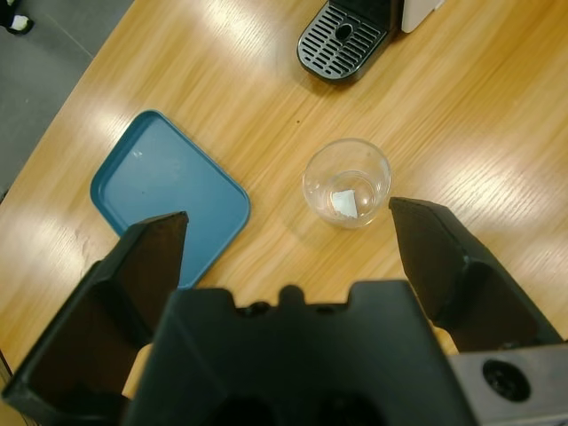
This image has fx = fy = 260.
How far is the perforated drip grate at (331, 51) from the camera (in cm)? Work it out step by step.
True span ≈ 7.3 cm
Endpoints: (317, 73), (356, 16)
Apparent span = sqrt((356 - 317)^2 + (73 - 16)^2) = 69 px
Depth = focal length * true span / apparent span = 260 * 7.3 / 69 = 27.5 cm
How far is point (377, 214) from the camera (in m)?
0.286
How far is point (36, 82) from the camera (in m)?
1.726
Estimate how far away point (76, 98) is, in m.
0.438
